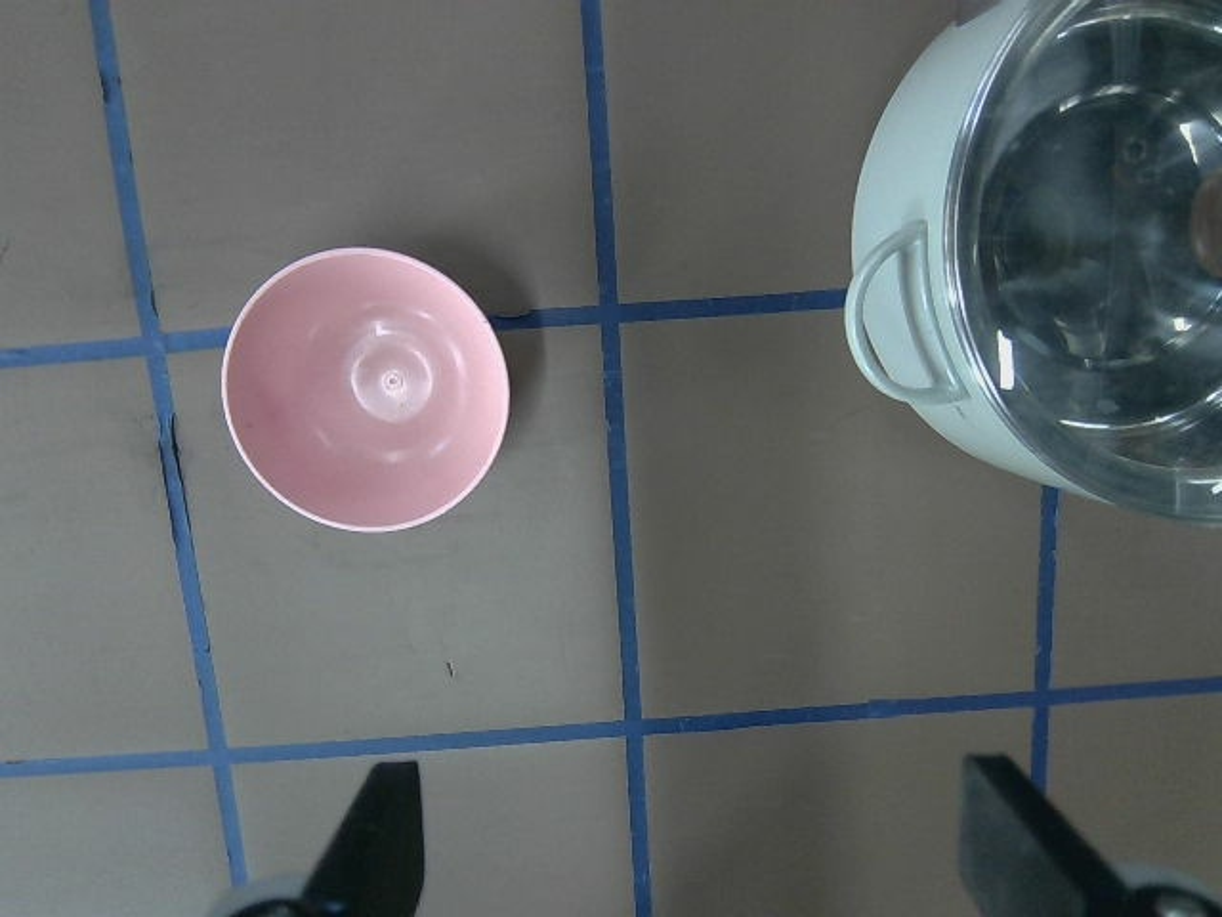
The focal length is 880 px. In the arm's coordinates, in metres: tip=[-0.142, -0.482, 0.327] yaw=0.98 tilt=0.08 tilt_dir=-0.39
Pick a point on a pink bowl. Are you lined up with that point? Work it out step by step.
Pink bowl: at (363, 371)
Where the gripper would land: (629, 456)
Gap right in the image ≈ -0.137 m
Gap up in the image ≈ 0.049 m
Image right, in the arm's axes = (cos(yaw), sin(yaw)) = (cos(0.98), sin(0.98)) = (0.557, 0.830)
Image up, in the arm's axes = (-sin(yaw), cos(yaw)) = (-0.830, 0.557)
Move = gap right × image right + gap up × image up = -0.137 × (0.557, 0.830) + 0.049 × (-0.830, 0.557) = (-0.117, -0.086) m
Target = tip + move = (-0.142, -0.482) + (-0.117, -0.086) = (-0.259, -0.568) m
Distance to move = √((-0.117)² + (-0.086)²) = 0.145 m
Lined up (within 0.02 m)? 0.145 ≥ 0.02, so no
